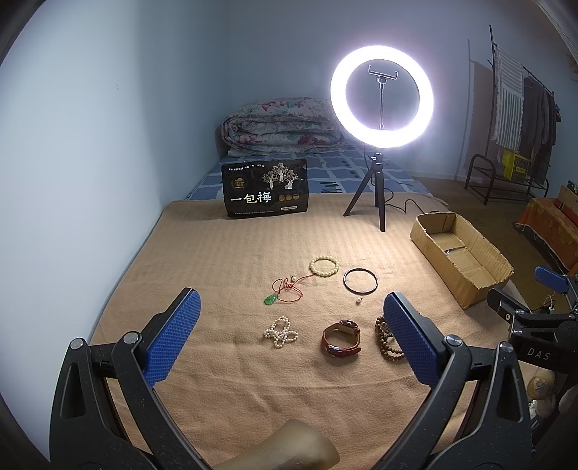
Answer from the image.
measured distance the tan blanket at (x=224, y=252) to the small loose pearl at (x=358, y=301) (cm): 31.0
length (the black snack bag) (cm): 23.4
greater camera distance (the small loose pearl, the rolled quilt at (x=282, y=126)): rolled quilt
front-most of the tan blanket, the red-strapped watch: red-strapped watch
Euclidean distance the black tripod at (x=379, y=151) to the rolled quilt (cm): 78.8
